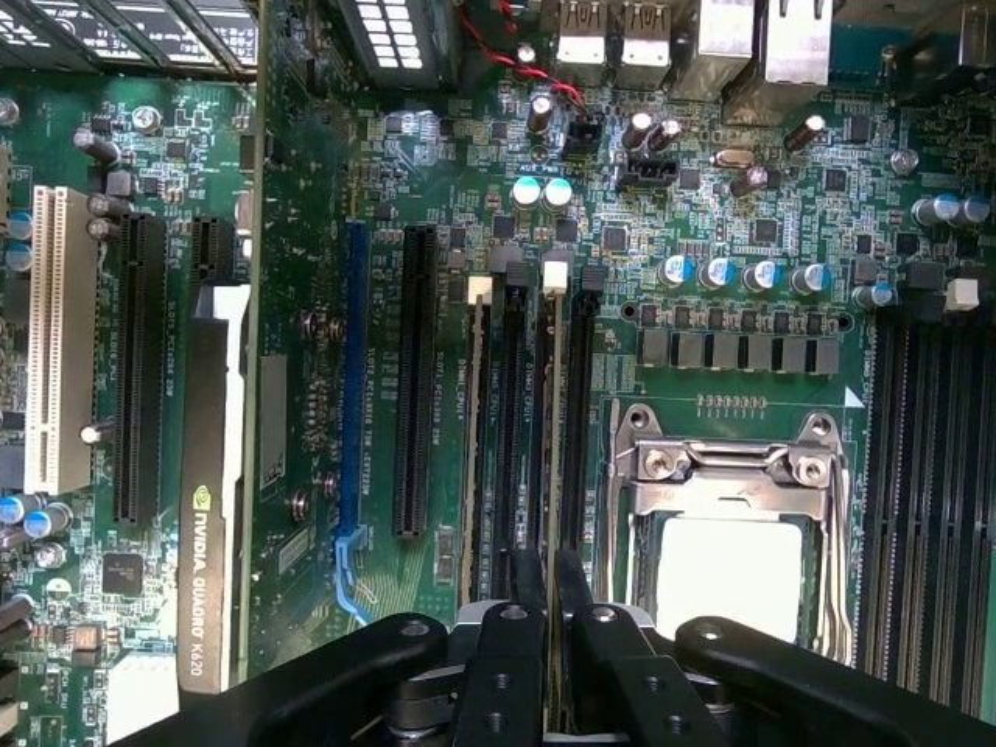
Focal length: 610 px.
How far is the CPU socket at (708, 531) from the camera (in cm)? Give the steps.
True size: about 7.4 cm
Endpoints: (607, 527), (849, 537)
Apparent size = sqrt((849 - 607)^2 + (537 - 527)^2) = 242 px
Distance from the camera = focal length * true size / apparent size = 610 * 7.4 / 242 = 18.7 cm
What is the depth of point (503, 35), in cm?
16.9
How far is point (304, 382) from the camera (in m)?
0.140
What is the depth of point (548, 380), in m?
0.181
